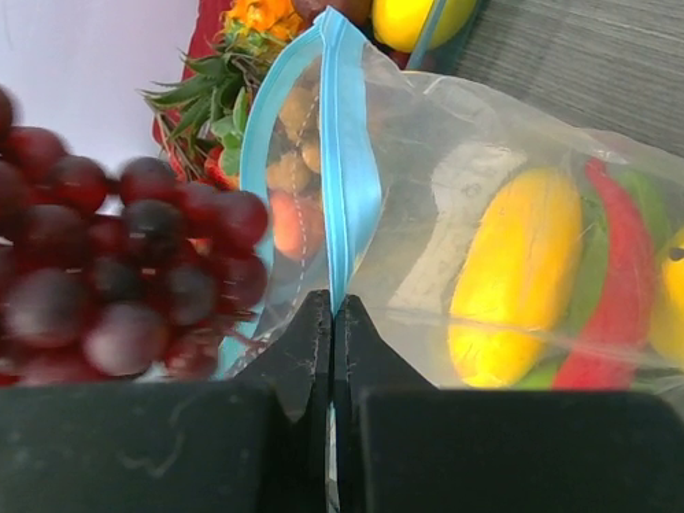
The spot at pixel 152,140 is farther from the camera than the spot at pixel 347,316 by 68.0 cm.
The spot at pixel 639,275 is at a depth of 26.3 cm.
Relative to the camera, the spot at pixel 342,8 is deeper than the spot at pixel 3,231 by 23.4 cm.
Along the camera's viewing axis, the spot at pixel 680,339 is 25.5 cm out.
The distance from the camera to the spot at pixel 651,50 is 30.9 cm.
